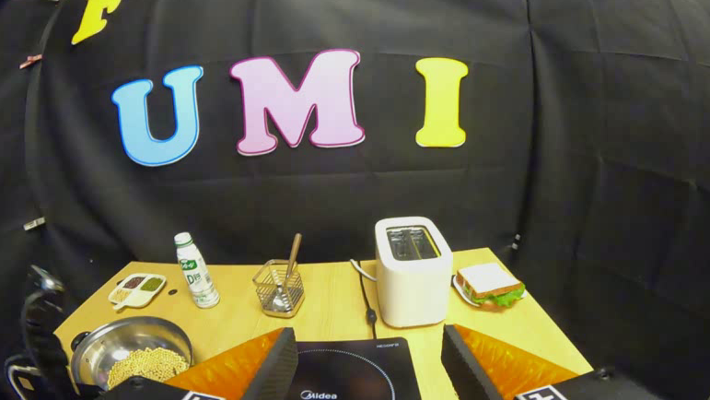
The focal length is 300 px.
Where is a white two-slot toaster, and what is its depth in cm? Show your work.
Pixel: (415, 261)
Endpoints: (376, 272), (452, 270)
Apparent size = √((452 − 376)² + (272 − 270)²) = 76 px
True size ≈ 13.1 cm
Distance = focal length × true size / apparent size = 300 × 13.1 / 76 = 51.7 cm
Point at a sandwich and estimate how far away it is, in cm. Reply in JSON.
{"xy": [489, 287], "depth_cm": 54.7}
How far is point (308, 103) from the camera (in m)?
0.804
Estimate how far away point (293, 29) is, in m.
0.727
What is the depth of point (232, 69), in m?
0.730
